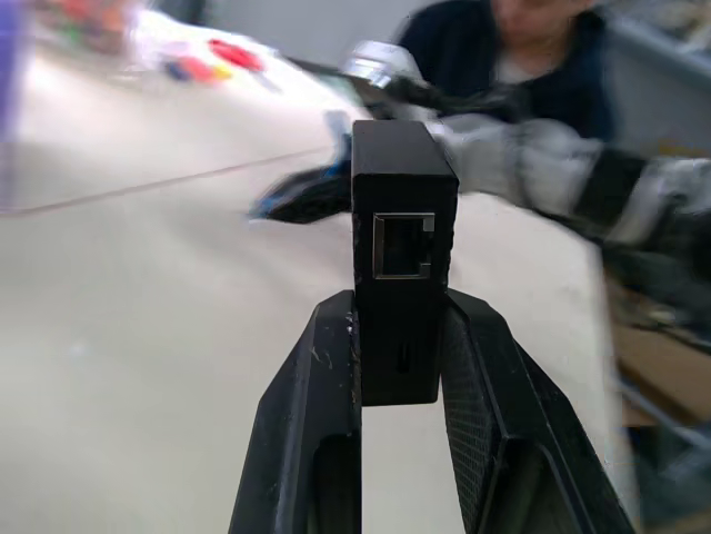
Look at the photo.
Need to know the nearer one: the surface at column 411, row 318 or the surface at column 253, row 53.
It's the surface at column 411, row 318.
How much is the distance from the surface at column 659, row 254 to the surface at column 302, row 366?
About 29.4 cm.
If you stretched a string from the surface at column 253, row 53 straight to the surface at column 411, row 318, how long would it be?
70.6 cm
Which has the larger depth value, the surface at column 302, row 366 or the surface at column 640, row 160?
The surface at column 640, row 160, by depth.
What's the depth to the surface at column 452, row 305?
It's roughly 8.7 cm from the lens.
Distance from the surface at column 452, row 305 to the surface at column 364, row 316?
I'd say 1.8 cm.
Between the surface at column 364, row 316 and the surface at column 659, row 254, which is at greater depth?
The surface at column 659, row 254 is further away.
